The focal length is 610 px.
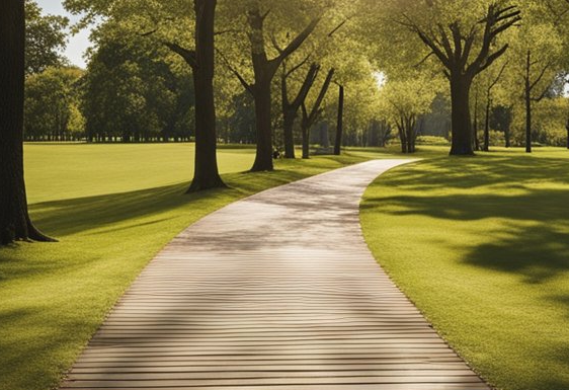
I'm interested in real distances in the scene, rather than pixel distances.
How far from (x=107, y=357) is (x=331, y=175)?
23785 millimetres

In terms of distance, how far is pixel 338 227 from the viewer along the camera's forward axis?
13.7 metres

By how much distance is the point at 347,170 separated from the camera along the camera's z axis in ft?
110

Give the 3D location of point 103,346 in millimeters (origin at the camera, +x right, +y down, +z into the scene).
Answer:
(-1692, 1435, 6641)

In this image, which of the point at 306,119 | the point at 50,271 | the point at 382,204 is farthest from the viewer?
the point at 306,119

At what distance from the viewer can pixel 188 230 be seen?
13.6 metres

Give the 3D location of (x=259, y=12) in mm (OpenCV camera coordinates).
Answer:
(-1011, -7699, 25483)

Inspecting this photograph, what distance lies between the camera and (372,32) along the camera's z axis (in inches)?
1307

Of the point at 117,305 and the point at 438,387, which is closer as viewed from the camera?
the point at 438,387

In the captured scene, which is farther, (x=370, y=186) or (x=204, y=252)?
(x=370, y=186)

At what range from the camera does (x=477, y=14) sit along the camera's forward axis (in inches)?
1373

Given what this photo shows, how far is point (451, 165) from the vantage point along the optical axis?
3368 centimetres

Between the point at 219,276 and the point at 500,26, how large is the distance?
115 feet

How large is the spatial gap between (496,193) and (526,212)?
4.58m

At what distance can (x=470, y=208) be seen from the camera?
16.6 meters

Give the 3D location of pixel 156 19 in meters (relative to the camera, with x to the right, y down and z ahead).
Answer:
(-4.92, -6.94, 24.52)

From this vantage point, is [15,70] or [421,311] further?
[15,70]

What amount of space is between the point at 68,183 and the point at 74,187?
78.3 inches

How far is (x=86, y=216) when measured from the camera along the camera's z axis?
1928 cm

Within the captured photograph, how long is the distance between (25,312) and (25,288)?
1.43 metres

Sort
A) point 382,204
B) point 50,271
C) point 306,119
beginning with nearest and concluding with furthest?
point 50,271
point 382,204
point 306,119

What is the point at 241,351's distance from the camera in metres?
6.27

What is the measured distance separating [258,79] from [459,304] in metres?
24.5
